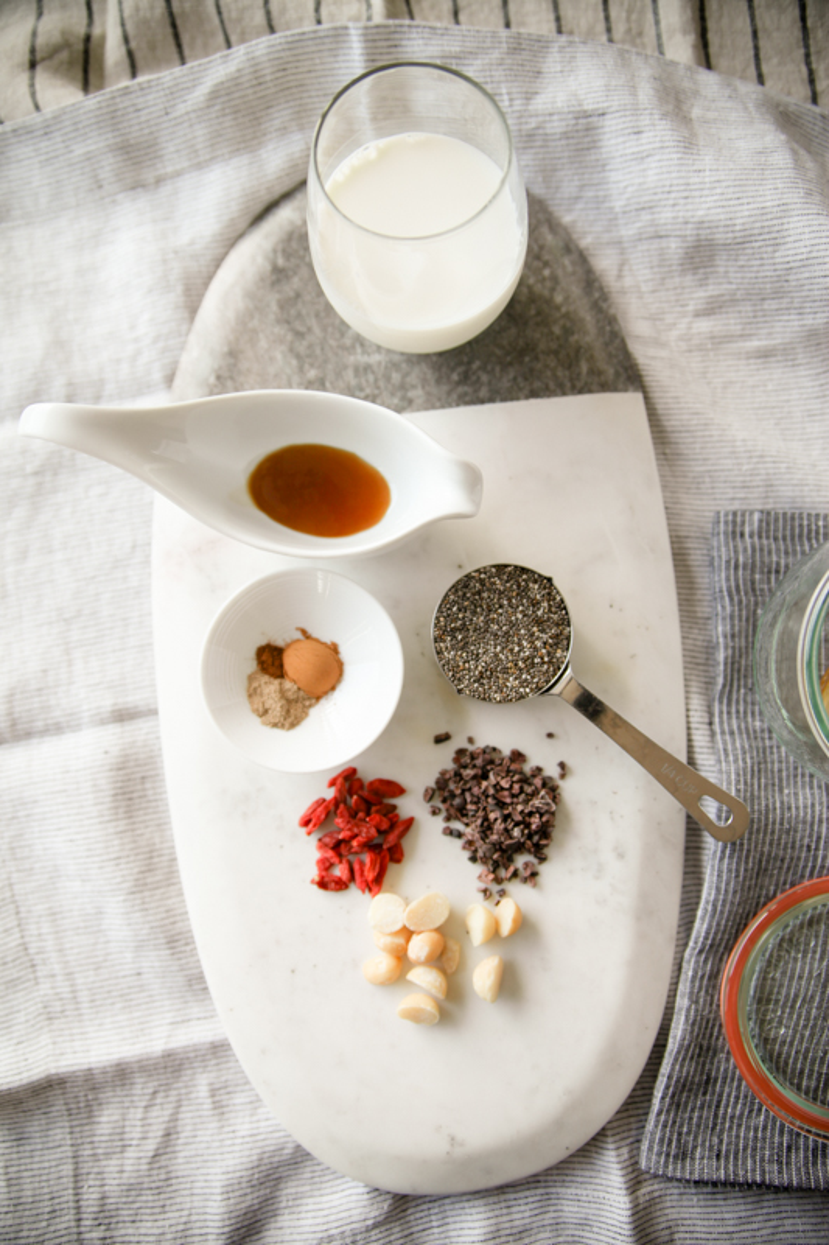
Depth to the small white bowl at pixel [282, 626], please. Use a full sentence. In this image, the depth of the small white bowl at pixel [282, 626] is roughly 41.3 centimeters.
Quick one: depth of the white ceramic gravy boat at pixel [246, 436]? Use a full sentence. The depth at the white ceramic gravy boat at pixel [246, 436] is 38.9 centimeters.
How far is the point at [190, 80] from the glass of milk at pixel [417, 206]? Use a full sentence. From the point at [190, 80] to the glass of milk at pixel [417, 206] it is 15.3 centimeters.
